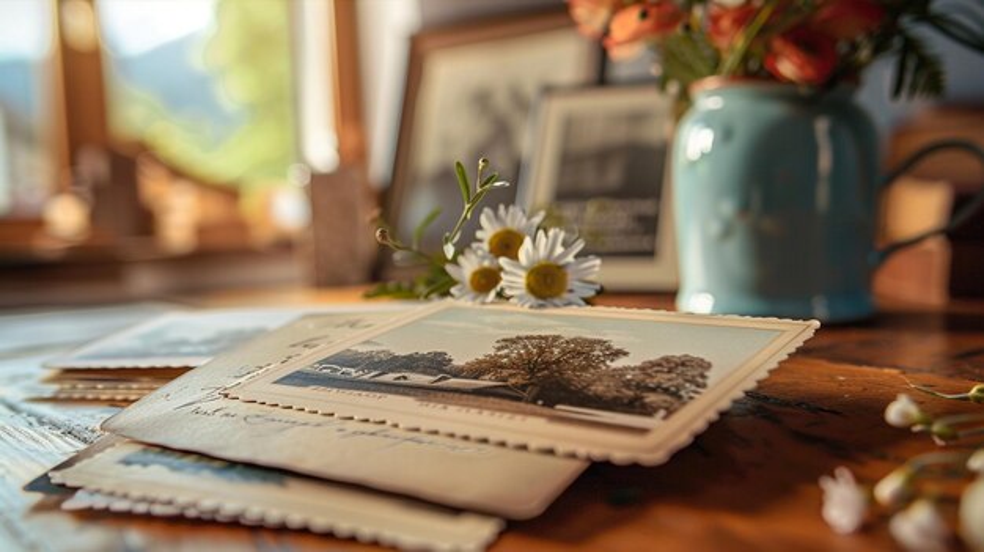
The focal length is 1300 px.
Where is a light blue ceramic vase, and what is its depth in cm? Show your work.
Position in the image: (777, 203)
Edge pixels: (755, 84), (796, 316)
Size in pixels = √((796 − 755)² + (316 − 84)²) = 236 px
Physical size ≈ 14.0 cm
Depth = focal length × physical size / size in pixels = 1300 × 14.0 / 236 = 77.1 cm
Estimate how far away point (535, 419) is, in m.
0.487
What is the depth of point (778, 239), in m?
0.763
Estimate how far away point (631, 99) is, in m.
1.036
